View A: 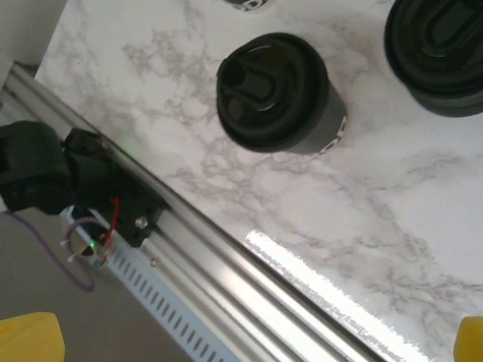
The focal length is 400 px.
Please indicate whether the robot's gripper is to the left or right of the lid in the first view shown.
left

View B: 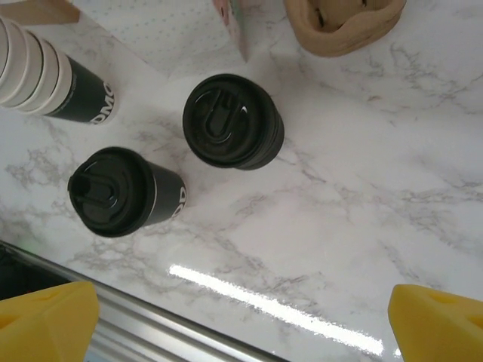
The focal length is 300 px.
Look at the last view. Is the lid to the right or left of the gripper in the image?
left

